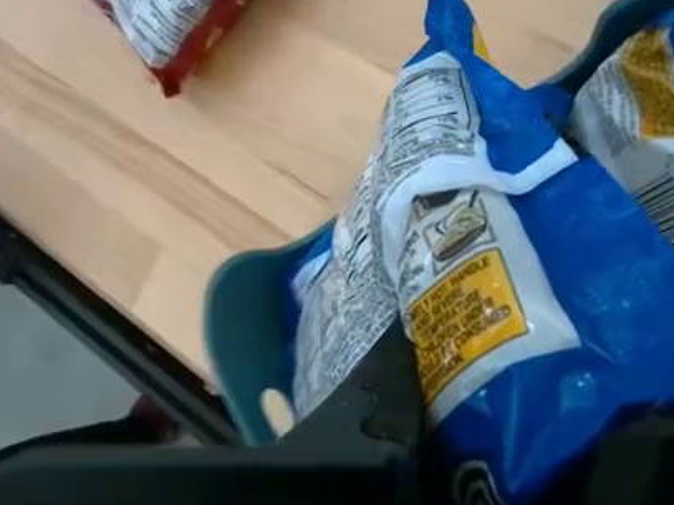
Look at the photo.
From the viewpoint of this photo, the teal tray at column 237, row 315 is 203 mm away.
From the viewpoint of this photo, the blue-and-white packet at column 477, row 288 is 82 mm away.
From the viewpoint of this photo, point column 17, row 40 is 347 mm away.
